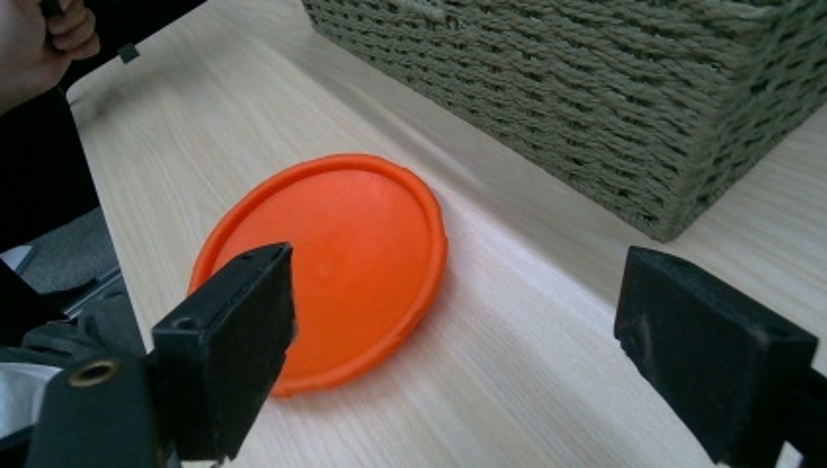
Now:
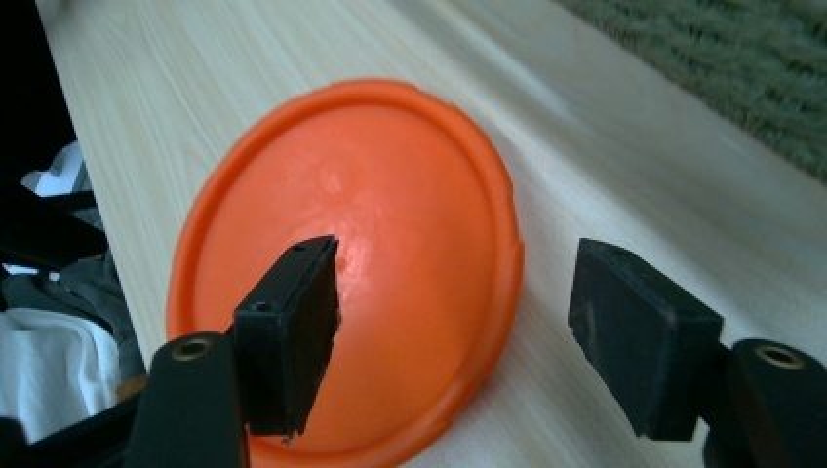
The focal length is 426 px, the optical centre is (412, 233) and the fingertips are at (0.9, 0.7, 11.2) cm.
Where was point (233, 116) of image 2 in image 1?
[243, 183]
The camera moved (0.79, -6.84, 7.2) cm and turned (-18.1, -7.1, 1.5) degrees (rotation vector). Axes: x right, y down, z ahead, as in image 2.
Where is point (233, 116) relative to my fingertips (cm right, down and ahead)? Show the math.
Same point in image 1: (243, 183)
Lens distortion: small
Without the rotation = (243, 183) rotated by (18.1, 7.1, -1.5) degrees = (287, 46)
Shift in y = 46 - 116 = -70 px
Pixels from centre = 46 - 233 = -187 px
Depth = (focal length * move down - pixels from centre * move ahead) / shift = (426 * (-6.84) - (-187) * 7.2) / (-70) = (-2913.84 - (-1346.4)) / (-70) = -1567.44 / (-70) = 22.4 cm
Right of the camera: about -9.5 cm
Down from the camera: about -6.2 cm
Offset = (right, down, depth) - fingertips = (-9.5, -6.2, 22.4) - (0.9, 0.7, 11.2) = (-10.4, -6.9, 11.2) cm
Between the fingers? no
